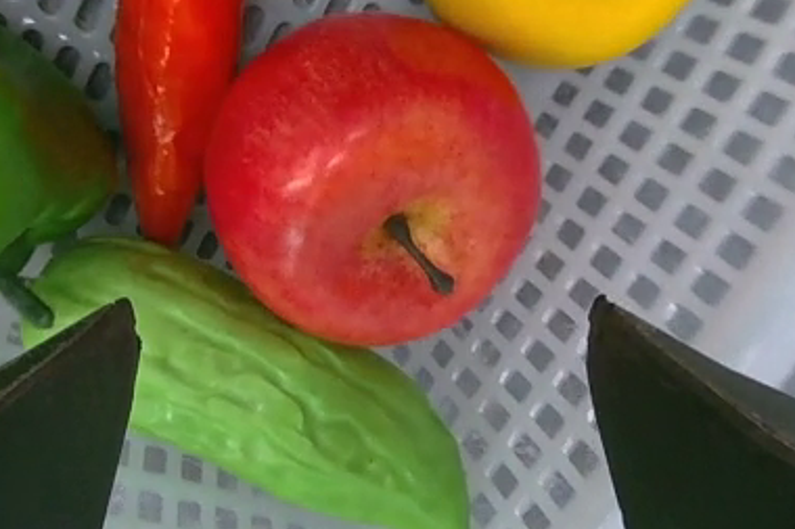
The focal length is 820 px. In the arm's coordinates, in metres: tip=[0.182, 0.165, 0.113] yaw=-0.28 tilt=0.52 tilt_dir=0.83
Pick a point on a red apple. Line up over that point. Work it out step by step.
Red apple: pixel (371, 174)
Where the gripper would land: (325, 256)
Error right in the picture ≈ 0.011 m
Error up in the picture ≈ 0.018 m
Picture right, in the arm's axes = (cos(yaw), sin(yaw)) = (cos(-0.28), sin(-0.28)) = (0.961, -0.276)
Picture up, in the arm's axes = (-sin(yaw), cos(yaw)) = (0.276, 0.961)
Move = error right × picture right + error up × picture up = 0.011 × (0.961, -0.276) + 0.018 × (0.276, 0.961) = (0.016, 0.014) m
Goal = tip + move = (0.182, 0.165) + (0.016, 0.014) = (0.198, 0.179) m
Length of the move = √(0.016² + 0.014²) = 0.021 m
Lined up before the move (within 0.02 m)? 0.021 ≥ 0.02, so no
